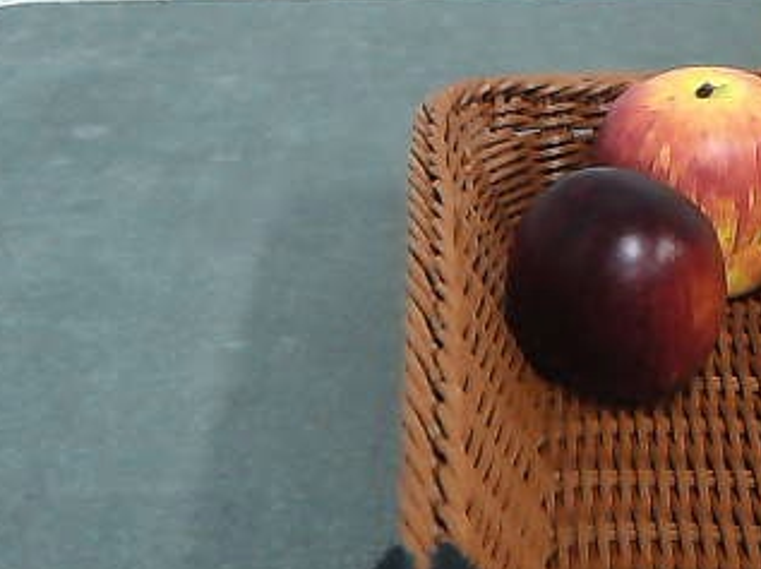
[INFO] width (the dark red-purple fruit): 0.060 m
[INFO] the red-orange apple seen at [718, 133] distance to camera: 0.333 m
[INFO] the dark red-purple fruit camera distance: 0.294 m
